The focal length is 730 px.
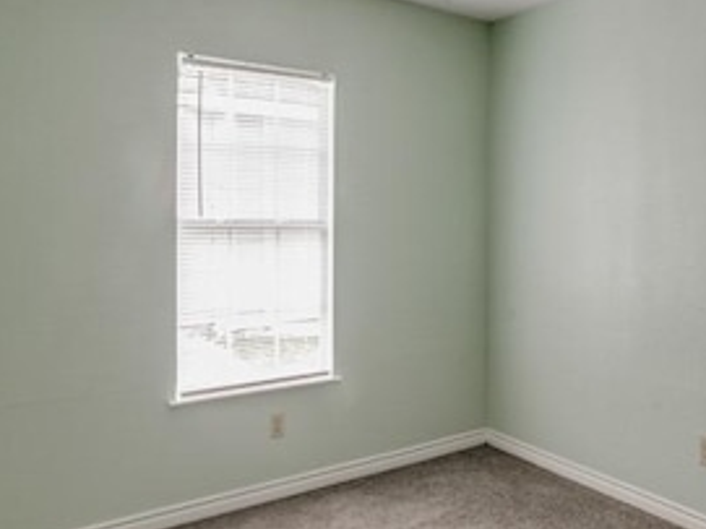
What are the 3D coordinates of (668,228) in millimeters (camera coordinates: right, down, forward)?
(1354, -155, 2935)

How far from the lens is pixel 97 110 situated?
313 centimetres

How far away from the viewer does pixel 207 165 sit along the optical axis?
3.39 m

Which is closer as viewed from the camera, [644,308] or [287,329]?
[644,308]

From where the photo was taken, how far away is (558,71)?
11.6 ft

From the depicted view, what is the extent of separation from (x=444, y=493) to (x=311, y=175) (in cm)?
163

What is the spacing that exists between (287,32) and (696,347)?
231 centimetres

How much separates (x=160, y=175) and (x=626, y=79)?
2.06m

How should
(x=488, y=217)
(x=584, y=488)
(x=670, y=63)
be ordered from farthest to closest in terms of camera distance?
1. (x=488, y=217)
2. (x=584, y=488)
3. (x=670, y=63)

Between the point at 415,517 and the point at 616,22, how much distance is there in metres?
2.39

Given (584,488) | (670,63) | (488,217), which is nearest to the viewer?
(670,63)

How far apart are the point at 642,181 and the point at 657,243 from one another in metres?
0.29

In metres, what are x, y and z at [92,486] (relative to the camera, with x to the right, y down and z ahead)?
(-0.96, 0.85, 3.22)

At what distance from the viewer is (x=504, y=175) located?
156 inches

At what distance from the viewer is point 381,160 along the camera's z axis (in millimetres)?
3763

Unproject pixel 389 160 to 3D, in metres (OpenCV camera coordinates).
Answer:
(0.21, -0.54, 3.78)

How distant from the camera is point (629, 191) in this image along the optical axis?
314cm

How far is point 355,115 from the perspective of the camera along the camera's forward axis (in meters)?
3.67

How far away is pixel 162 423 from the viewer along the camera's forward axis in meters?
3.34

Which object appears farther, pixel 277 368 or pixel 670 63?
pixel 277 368

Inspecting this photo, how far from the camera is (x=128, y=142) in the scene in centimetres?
320

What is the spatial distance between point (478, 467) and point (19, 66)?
8.78 feet
